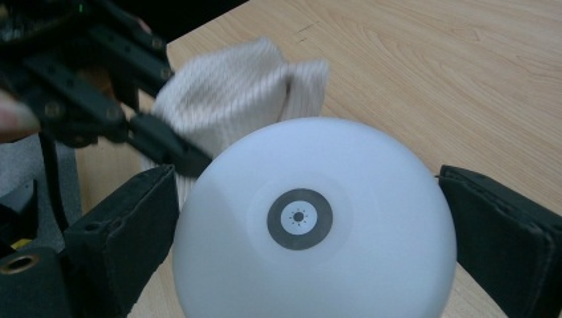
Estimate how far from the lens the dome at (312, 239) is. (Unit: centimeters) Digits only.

7.9

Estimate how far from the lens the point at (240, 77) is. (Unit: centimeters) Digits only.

13.4

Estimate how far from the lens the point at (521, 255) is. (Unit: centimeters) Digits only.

6.1

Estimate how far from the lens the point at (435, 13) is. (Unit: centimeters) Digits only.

32.3

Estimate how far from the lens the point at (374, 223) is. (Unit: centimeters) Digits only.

7.7

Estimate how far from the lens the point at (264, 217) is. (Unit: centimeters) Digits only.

8.5

